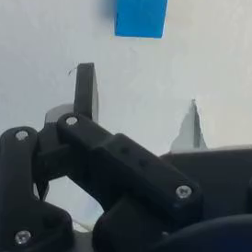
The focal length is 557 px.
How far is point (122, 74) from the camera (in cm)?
67.1
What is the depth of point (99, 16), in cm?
61.4
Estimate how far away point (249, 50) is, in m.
0.648
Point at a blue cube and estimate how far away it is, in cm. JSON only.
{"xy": [141, 2], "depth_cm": 54.2}
